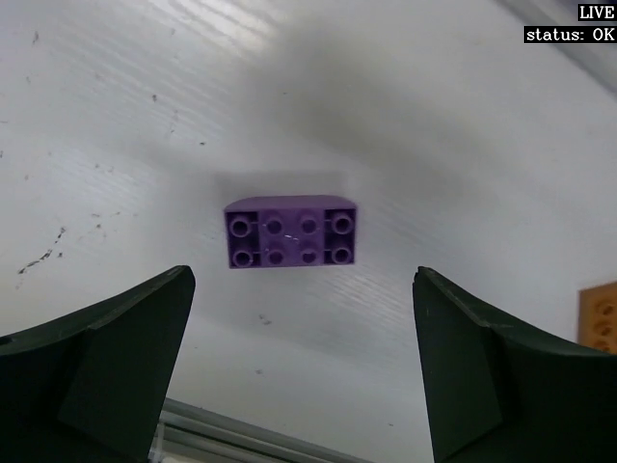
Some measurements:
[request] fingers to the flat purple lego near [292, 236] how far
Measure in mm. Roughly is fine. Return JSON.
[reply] {"estimate_mm": 36}
